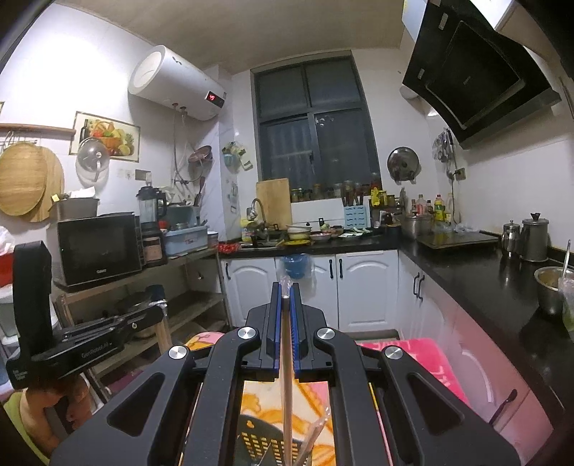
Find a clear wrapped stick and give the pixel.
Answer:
[313,435]

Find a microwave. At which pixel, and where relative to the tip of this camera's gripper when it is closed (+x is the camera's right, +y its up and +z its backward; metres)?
(100, 247), offset (-0.769, -0.011, -0.550)

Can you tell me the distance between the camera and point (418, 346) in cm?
49.6

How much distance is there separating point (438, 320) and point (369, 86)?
203.4 centimetres

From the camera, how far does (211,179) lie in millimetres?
1854

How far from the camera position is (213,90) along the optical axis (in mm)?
1484

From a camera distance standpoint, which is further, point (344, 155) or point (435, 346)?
point (344, 155)

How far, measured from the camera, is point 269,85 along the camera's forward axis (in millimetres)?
2057

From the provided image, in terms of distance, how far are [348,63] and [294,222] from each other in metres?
1.85

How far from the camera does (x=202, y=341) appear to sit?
2.151 ft

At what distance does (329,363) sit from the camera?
2.56 inches

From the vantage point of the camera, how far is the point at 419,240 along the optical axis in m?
1.03

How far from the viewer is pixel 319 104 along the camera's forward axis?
6.324 ft

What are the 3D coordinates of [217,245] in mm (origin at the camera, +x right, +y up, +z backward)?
(-522, -72, -1647)

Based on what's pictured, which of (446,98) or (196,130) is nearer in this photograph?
(446,98)

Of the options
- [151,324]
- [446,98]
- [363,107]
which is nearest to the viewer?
[151,324]

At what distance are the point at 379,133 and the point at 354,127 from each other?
0.27 m

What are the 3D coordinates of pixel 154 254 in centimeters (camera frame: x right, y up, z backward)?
(-70.0, -10.0, -103.4)

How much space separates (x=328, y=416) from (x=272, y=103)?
99.03 inches
